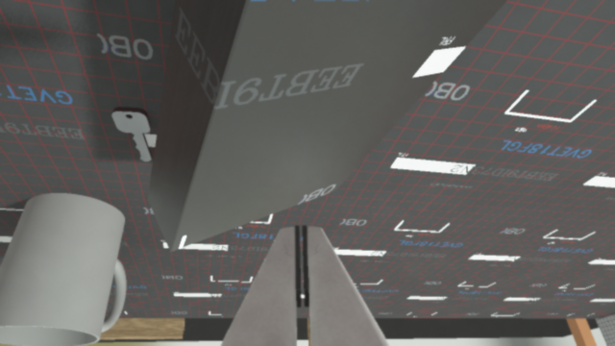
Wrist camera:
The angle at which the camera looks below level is 33°.
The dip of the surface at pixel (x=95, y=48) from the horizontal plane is 0°.
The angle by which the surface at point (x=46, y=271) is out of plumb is 1°.
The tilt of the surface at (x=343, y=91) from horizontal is 29°.
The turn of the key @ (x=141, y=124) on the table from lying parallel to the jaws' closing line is 83°.
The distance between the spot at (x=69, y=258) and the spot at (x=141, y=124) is 12.7 centimetres.
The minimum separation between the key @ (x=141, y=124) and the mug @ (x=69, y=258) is 8.0 centimetres.
